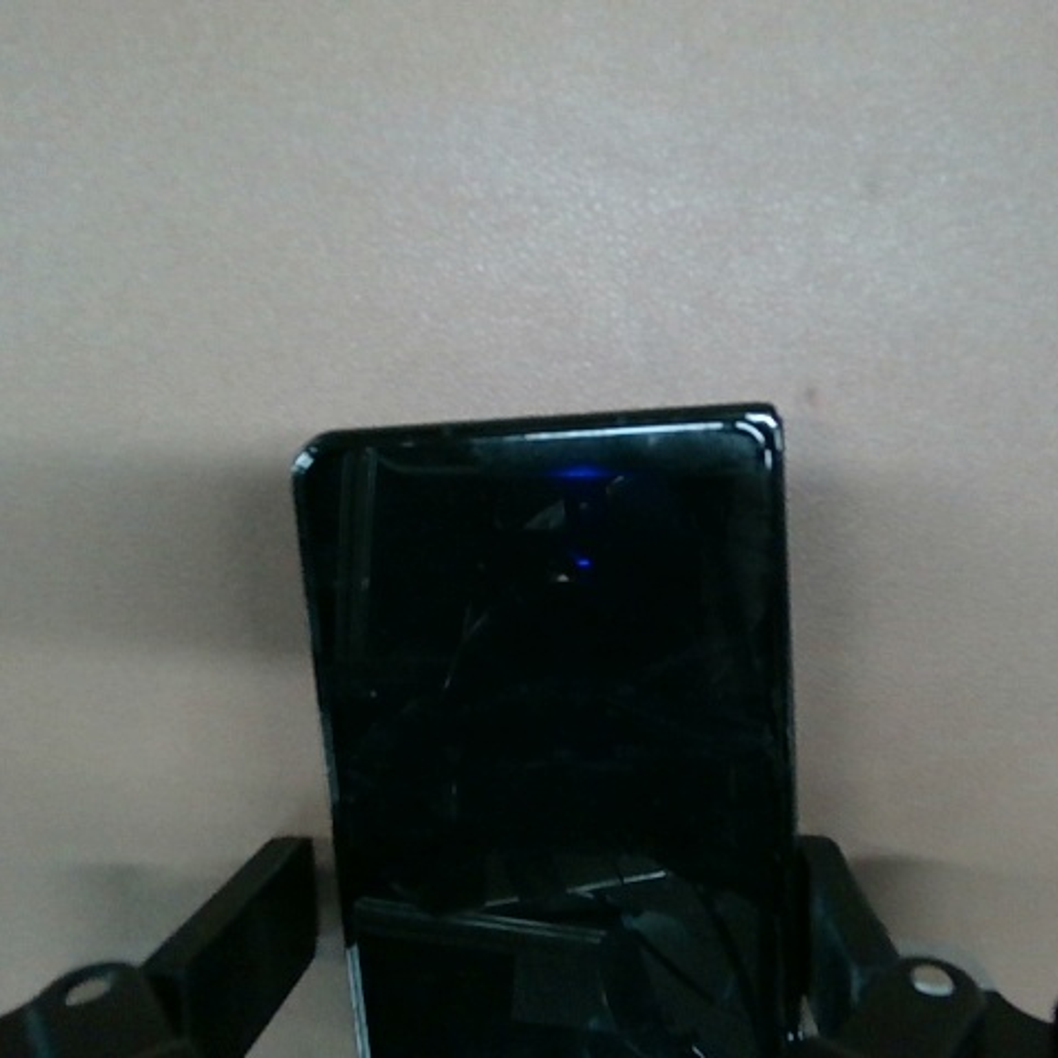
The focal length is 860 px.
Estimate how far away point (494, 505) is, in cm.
11.9
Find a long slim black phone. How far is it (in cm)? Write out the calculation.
Pixel: (552, 660)
Edge pixels: (327, 756), (792, 729)
Span in pixels = sqrt((792 - 327)^2 + (756 - 729)^2) = 466 px
Real span: about 6.8 cm
Distance = focal length * real span / span in pixels = 860 * 6.8 / 466 = 12.5 cm
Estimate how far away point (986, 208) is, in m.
0.125
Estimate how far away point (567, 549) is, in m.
0.120
